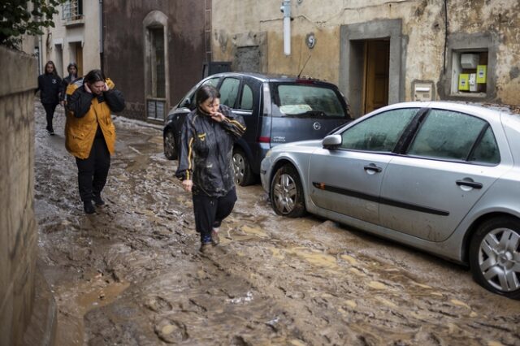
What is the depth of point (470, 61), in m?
9.094
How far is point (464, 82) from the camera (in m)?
9.211
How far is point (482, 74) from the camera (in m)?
8.945
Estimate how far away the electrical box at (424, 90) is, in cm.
977.3
